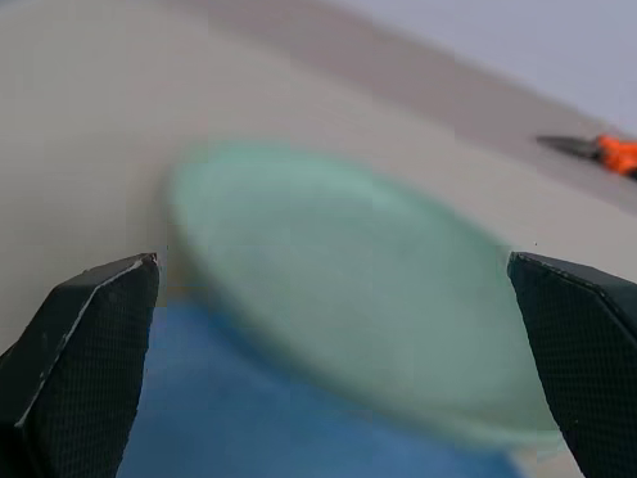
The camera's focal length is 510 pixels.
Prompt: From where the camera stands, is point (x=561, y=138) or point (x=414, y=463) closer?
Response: Point (x=414, y=463), I think.

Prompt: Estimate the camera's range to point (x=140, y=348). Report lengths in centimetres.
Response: I'd estimate 8.9 centimeters.

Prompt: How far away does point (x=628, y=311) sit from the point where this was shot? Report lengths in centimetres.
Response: It's 7.3 centimeters away.

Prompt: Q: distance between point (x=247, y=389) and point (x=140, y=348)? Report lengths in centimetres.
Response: Straight line: 8.7 centimeters.

